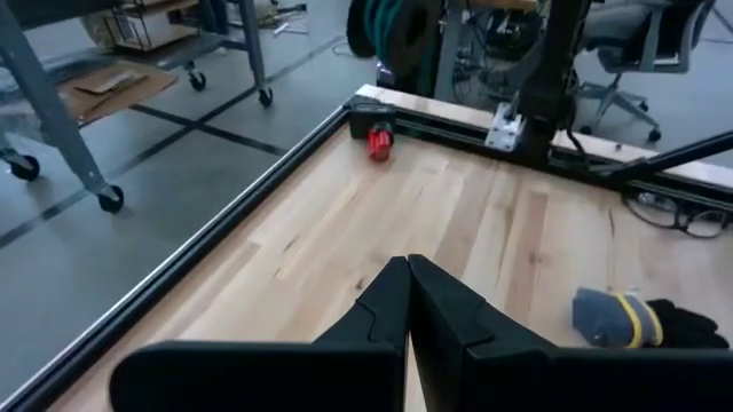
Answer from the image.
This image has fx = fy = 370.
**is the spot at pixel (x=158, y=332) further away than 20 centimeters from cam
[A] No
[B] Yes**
B

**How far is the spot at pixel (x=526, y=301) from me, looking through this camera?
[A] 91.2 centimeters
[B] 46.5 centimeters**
B

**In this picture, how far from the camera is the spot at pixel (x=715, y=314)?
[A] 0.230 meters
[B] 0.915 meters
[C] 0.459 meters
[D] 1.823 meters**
C

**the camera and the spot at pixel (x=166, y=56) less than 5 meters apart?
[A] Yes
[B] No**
A

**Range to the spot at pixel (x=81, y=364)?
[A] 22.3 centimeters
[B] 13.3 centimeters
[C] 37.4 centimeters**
C

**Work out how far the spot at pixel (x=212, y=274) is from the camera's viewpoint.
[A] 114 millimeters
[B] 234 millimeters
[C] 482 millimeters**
C

